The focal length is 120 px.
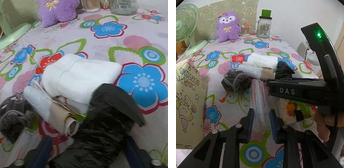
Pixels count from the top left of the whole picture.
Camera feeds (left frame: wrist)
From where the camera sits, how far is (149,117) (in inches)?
4.77

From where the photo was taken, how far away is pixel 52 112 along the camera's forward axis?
127 mm

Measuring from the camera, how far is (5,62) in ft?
1.006

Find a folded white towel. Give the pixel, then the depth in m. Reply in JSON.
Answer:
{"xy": [80, 77], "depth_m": 0.146}

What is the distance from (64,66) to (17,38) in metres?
0.370

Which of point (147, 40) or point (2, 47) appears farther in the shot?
point (2, 47)

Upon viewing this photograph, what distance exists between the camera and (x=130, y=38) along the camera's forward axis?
0.740ft

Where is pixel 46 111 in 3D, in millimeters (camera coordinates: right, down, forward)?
(-42, 29, 133)

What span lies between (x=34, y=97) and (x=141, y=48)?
0.621 ft

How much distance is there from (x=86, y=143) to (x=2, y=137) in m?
0.145

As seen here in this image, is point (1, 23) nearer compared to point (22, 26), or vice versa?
point (1, 23)

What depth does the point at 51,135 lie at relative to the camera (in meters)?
0.134

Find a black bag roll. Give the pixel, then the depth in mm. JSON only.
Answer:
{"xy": [94, 147], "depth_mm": 89}

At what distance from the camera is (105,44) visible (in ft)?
0.740

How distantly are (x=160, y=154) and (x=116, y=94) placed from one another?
0.078 metres

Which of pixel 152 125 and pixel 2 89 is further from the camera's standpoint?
pixel 2 89

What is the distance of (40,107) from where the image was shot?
0.140 meters

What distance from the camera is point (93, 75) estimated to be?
0.146 meters

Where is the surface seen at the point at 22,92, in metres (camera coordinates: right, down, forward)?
(-0.100, 0.011, 0.185)
